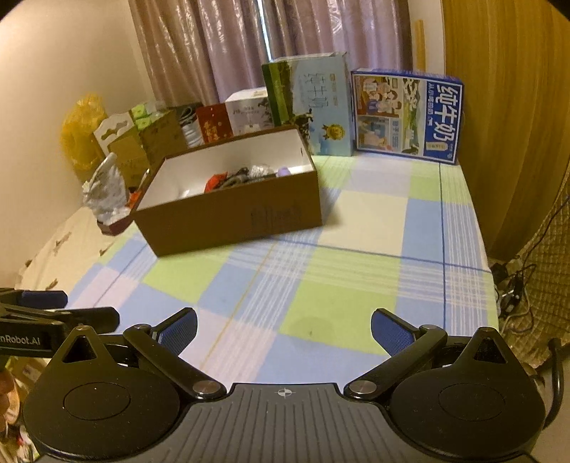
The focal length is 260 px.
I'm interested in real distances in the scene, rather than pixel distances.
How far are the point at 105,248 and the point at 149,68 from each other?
1.448 metres

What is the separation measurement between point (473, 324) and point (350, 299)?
18.9cm

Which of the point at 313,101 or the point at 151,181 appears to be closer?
the point at 151,181

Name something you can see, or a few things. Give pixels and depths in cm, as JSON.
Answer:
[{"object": "cloth", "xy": [331, 306], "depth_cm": 36.5}, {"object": "box", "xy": [231, 214], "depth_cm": 44.9}, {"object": "blue carton", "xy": [406, 114], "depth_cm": 54.8}]

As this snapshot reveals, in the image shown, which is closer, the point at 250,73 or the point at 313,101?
the point at 313,101

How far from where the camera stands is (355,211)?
50.7 cm

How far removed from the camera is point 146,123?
134.0 centimetres

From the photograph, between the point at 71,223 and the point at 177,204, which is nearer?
the point at 177,204

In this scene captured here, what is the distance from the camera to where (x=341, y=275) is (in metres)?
0.402

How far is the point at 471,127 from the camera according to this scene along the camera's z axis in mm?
560

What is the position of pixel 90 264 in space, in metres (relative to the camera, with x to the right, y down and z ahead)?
(-0.884, 0.085, 0.974)

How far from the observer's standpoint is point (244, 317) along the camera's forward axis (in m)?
0.374

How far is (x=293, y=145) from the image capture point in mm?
617

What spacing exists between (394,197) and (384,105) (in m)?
0.250

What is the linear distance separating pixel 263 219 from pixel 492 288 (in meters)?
0.410

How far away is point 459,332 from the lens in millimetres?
289

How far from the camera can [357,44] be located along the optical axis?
1.104 meters

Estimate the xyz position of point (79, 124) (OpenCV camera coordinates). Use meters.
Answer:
(-1.230, -0.726, 1.117)
